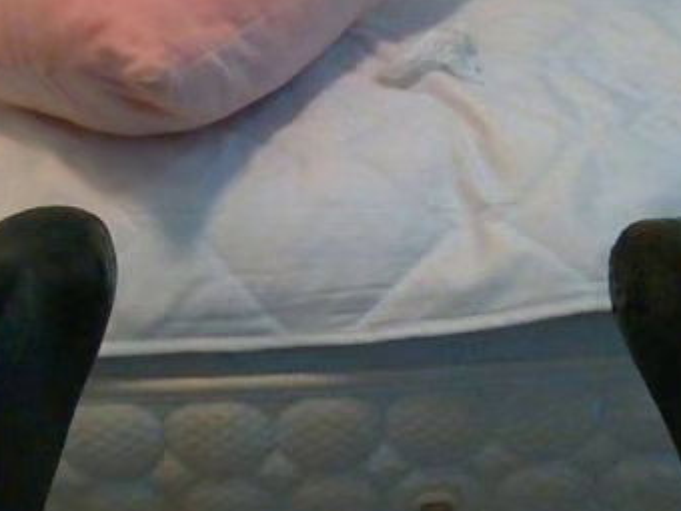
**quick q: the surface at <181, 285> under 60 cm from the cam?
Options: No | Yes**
Yes

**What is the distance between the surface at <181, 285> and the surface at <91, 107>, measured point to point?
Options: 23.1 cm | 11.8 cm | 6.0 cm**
11.8 cm

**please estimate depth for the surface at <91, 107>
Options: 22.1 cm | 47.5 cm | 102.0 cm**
47.5 cm

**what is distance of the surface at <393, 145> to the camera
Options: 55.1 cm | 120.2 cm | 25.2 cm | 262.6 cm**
55.1 cm

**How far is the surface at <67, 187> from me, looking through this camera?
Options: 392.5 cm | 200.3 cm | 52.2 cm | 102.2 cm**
52.2 cm

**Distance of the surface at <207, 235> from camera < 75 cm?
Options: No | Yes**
Yes

